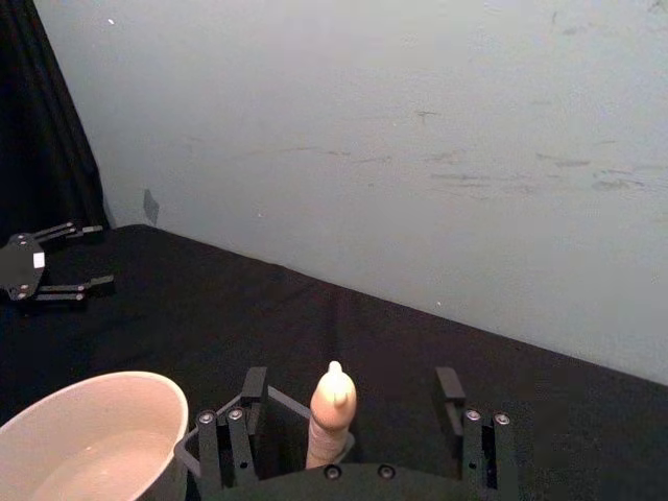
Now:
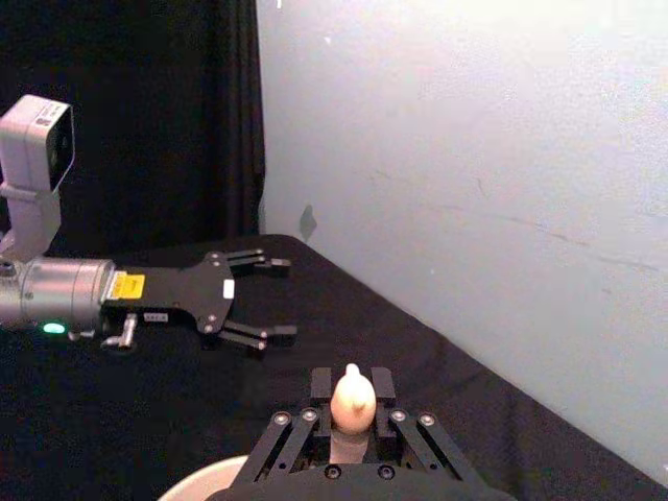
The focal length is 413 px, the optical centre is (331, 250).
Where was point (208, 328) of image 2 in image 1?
[21, 295]
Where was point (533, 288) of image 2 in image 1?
[328, 201]
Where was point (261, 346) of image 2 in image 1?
[79, 297]
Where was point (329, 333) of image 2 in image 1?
[178, 292]
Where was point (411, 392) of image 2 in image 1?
[252, 314]
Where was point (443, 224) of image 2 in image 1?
[253, 170]
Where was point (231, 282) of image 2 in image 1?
[40, 254]
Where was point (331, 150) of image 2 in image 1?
[148, 130]
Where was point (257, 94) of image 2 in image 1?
[63, 90]
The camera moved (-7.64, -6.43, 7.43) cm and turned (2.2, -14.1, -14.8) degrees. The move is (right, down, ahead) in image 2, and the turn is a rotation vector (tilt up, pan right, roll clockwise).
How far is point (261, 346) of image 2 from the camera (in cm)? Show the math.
Match in image 1: (79, 297)
Lens distortion: small
Without the rotation = (79, 297) rotated by (-2.2, 14.1, 14.8) degrees = (196, 260)
Parallax in y = 260 − 346 = -86 px
Pixels from centre = 260 − 250 = 10 px
Depth = (focal length × move down − pixels from centre × move ahead) ÷ parallax = (413 × (-6.43) − 10 × 7.43) ÷ (-86) = (-2655.59 − 74.3) ÷ (-86) = -2729.89 ÷ (-86) = 31.7 cm
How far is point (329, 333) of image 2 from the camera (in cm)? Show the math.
Match in image 1: (178, 292)
Lens distortion: small
Without the rotation = (178, 292) rotated by (-2.2, 14.1, 14.8) degrees = (277, 279)
Parallax in y = 279 − 333 = -54 px
Pixels from centre = 279 − 250 = 29 px
Depth = (focal length × move down − pixels from centre × move ahead) ÷ parallax = (413 × (-6.43) − 29 × 7.43) ÷ (-54) = (-2655.59 − 215.47) ÷ (-54) = -2871.06 ÷ (-54) = 53.2 cm
